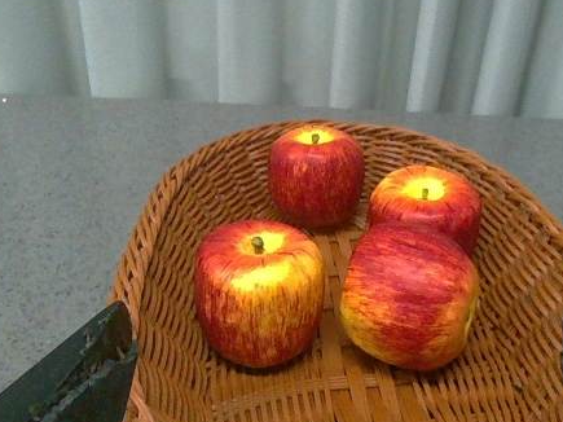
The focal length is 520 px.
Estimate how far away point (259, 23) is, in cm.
61.4
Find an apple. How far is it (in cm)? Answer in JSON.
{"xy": [412, 284], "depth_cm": 23.7}
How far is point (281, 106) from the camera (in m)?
0.656
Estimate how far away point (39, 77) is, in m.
0.673
